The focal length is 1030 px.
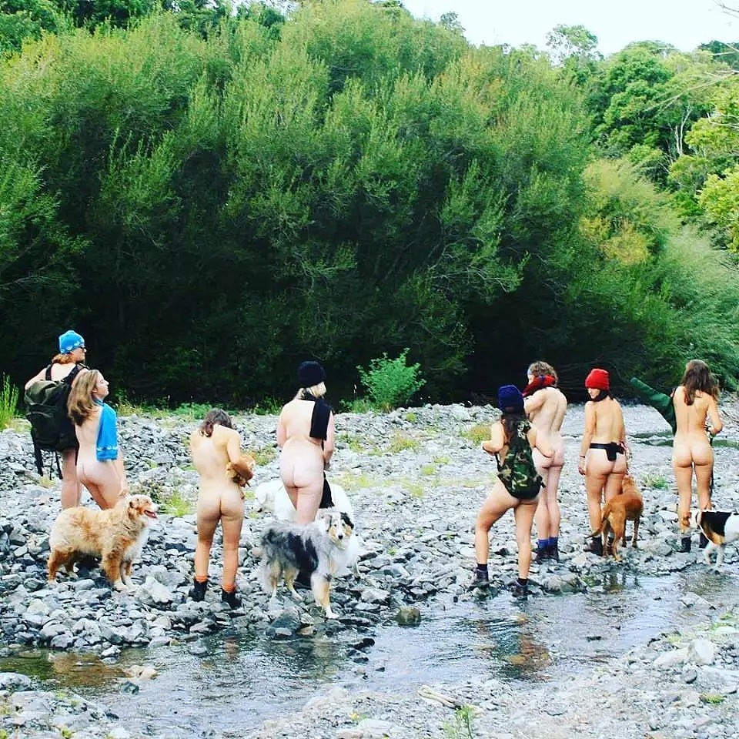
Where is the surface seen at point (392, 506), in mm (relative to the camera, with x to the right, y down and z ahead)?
(293, 1763, 13336)

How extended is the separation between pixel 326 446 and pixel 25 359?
1781 cm

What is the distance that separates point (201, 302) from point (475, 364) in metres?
9.70

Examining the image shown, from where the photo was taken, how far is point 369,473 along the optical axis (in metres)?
16.6

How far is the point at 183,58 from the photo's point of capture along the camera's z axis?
90.2ft

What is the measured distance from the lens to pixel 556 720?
607 cm

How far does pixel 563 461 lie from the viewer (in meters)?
10.1

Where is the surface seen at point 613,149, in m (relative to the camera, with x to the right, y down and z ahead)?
(11.36, -10.21, 48.03)

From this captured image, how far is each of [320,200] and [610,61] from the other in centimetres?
3678

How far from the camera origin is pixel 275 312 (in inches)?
1037

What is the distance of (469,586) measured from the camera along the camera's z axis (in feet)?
30.8

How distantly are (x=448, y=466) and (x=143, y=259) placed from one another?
11.5 meters

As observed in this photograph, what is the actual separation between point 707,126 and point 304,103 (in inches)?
416

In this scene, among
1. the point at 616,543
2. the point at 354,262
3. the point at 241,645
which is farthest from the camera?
the point at 354,262

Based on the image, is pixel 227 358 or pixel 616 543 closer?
pixel 616 543

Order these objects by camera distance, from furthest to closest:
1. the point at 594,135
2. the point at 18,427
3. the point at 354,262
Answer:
the point at 594,135
the point at 354,262
the point at 18,427

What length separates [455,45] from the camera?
3341 cm

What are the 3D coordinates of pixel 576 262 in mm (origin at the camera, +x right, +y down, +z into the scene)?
(6129, -3162, 30656)

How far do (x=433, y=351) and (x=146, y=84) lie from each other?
33.3 ft

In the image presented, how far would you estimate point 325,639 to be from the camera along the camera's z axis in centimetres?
806

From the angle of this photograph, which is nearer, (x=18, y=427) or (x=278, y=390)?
(x=18, y=427)

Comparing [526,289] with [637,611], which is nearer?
[637,611]

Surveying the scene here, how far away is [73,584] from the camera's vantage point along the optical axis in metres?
8.61
